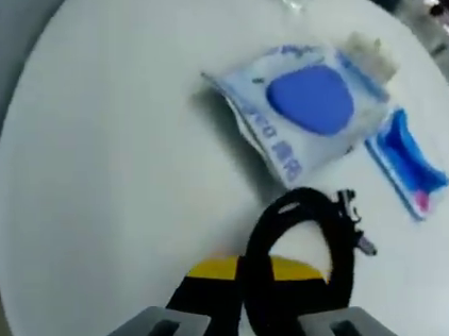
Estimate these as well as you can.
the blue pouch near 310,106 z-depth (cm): 18.4
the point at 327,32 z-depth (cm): 28.0
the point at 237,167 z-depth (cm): 15.8
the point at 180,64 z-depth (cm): 17.8
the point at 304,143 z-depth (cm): 17.2
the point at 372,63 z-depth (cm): 23.1
